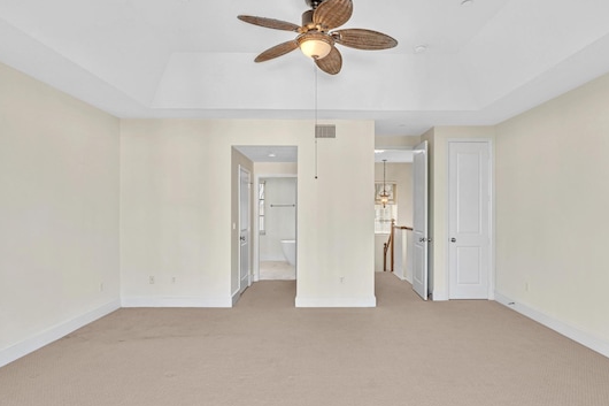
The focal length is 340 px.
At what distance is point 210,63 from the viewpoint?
406 cm

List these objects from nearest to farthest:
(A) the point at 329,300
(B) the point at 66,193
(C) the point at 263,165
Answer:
(B) the point at 66,193
(A) the point at 329,300
(C) the point at 263,165

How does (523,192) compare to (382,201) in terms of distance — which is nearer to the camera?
(523,192)

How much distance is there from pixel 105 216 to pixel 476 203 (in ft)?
17.3

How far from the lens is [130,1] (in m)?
3.07

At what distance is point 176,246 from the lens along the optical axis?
192 inches

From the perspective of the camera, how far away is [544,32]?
9.35 ft

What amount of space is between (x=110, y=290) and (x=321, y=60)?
402cm

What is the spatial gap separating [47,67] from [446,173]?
16.3ft

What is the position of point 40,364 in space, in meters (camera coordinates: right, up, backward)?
(-2.32, -1.43, -3.06)

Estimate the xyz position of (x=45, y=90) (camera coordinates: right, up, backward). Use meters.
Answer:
(-2.60, 1.13, -3.61)

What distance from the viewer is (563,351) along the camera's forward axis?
3.13 metres

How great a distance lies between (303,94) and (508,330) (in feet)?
11.9

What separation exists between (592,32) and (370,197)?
112 inches

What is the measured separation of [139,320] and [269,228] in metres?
5.66

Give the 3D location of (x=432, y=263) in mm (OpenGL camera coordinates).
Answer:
(1999, -953, -5171)

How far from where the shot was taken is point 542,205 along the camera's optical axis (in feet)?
13.1

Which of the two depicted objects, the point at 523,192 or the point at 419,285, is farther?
the point at 419,285

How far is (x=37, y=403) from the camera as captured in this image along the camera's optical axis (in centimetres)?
242

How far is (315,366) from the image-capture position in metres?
2.92

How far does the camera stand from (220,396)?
2.47 m

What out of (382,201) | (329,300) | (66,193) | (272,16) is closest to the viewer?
(272,16)

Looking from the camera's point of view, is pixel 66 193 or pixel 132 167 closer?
pixel 66 193
